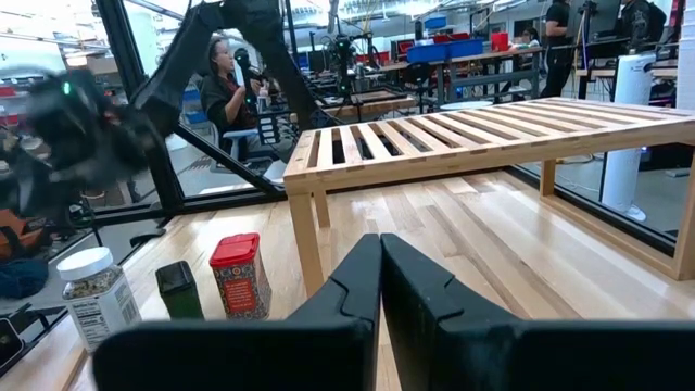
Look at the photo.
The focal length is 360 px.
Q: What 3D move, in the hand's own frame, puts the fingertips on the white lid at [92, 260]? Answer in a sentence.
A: Relative to the gripper's fingertips, the white lid at [92, 260] is positioned 0.261m to the left, 0.125m down and 0.204m forward.
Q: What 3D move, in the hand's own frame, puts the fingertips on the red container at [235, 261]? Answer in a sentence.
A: Relative to the gripper's fingertips, the red container at [235, 261] is positioned 0.127m to the left, 0.136m down and 0.221m forward.
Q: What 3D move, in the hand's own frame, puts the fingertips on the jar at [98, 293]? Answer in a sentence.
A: Relative to the gripper's fingertips, the jar at [98, 293] is positioned 0.255m to the left, 0.156m down and 0.192m forward.
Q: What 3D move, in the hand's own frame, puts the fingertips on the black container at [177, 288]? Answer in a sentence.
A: Relative to the gripper's fingertips, the black container at [177, 288] is positioned 0.161m to the left, 0.130m down and 0.166m forward.
